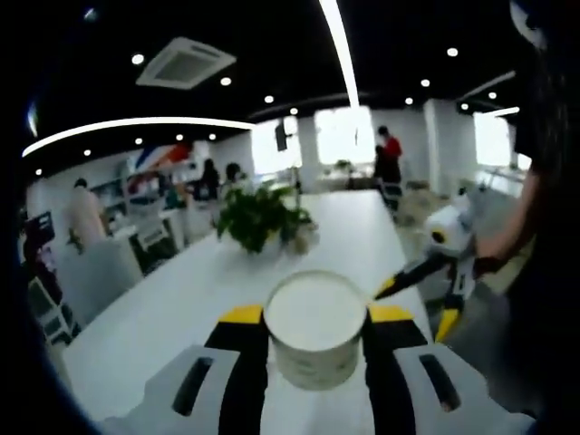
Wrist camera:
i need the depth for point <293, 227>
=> I'd say 0.785 m.
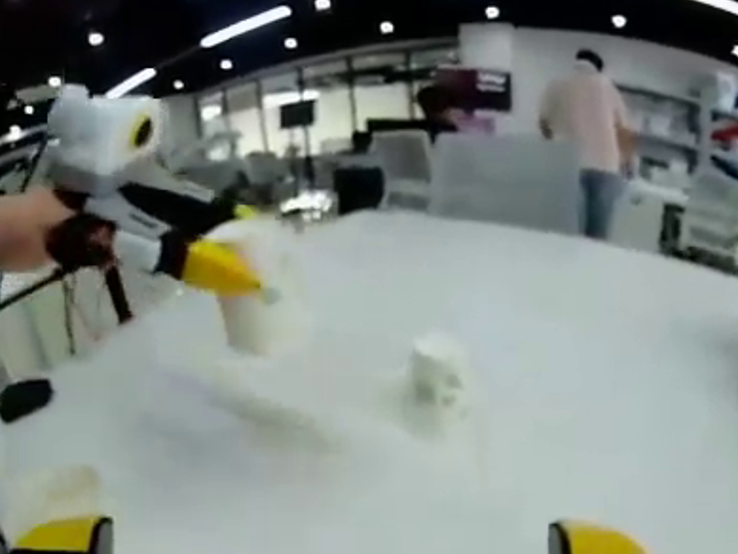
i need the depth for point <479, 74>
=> I'd say 2.660 m.
